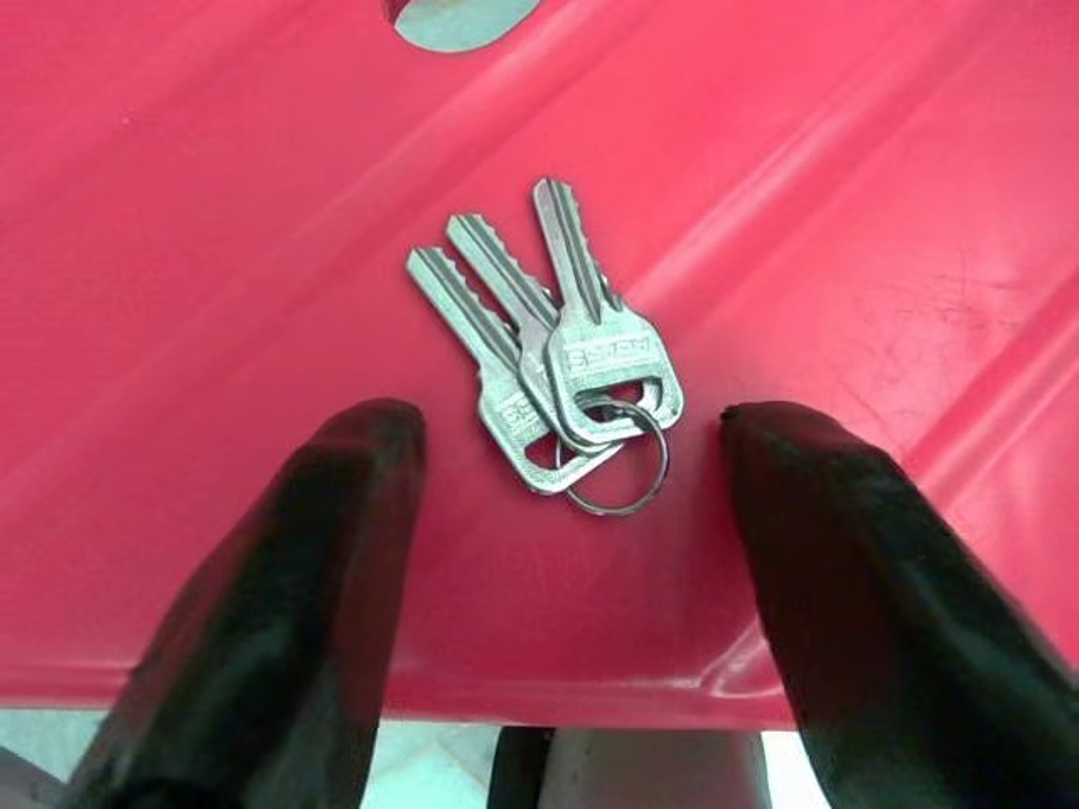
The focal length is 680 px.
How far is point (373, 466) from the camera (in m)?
0.073
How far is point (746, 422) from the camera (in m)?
0.095
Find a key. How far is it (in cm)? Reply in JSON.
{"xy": [601, 344], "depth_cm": 10.6}
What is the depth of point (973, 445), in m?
0.105
